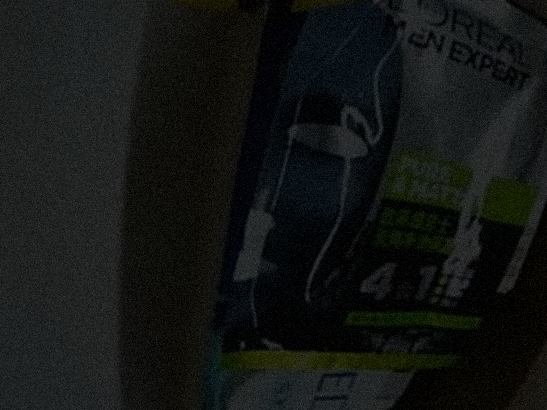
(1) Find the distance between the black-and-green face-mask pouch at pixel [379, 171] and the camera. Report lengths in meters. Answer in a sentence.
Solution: The black-and-green face-mask pouch at pixel [379, 171] has a depth from the camera of 0.143m.
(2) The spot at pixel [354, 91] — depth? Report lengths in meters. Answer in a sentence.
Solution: As far as I can tell, the spot at pixel [354, 91] is 0.132m from the camera.
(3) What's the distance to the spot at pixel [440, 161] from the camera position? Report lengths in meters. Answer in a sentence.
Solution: The depth of the spot at pixel [440, 161] is 0.146m.
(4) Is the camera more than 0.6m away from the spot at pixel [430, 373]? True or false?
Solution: false
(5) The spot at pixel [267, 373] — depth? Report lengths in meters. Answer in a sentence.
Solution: The range from the camera to the spot at pixel [267, 373] is 0.169m.
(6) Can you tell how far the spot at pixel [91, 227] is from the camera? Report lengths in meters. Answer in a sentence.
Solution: The camera sees the spot at pixel [91, 227] at a depth of 0.198m.
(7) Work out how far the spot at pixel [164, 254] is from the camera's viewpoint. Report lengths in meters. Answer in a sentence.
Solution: The distance between the lens and the spot at pixel [164, 254] is 0.210m.
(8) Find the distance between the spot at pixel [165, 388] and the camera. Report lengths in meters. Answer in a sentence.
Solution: From where the picture was taken, the spot at pixel [165, 388] is about 0.242m away.
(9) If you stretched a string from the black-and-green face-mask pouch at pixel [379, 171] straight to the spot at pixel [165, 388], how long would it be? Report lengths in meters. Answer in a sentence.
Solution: As the crow flies, the black-and-green face-mask pouch at pixel [379, 171] to the spot at pixel [165, 388] is 0.187m.
